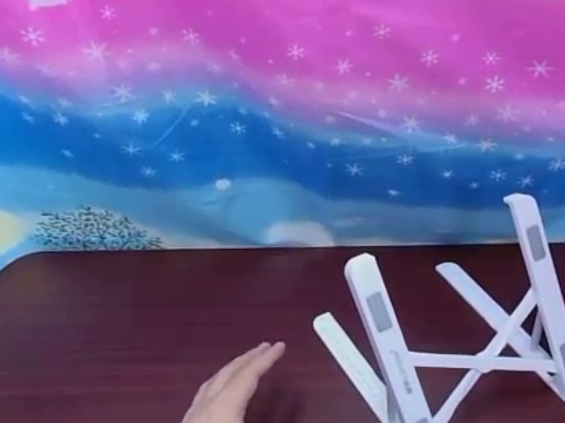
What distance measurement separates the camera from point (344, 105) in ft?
1.91

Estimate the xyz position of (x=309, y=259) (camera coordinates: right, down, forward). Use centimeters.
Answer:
(3.3, 6.3, 77.5)

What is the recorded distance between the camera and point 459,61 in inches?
20.89

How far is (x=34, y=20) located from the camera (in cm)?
56.6

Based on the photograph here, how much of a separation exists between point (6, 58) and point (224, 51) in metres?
0.18

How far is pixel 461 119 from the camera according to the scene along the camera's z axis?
575mm

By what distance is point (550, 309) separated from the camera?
550 millimetres

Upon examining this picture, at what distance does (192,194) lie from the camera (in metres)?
0.72

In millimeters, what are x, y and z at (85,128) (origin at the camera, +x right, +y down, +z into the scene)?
(-180, -87, 650)

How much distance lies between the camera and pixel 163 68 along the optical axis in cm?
63.4

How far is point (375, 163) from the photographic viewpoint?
63.3cm

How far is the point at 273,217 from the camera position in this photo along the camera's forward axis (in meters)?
0.76

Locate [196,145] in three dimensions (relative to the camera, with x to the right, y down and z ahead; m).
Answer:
(-0.085, -0.075, 0.688)
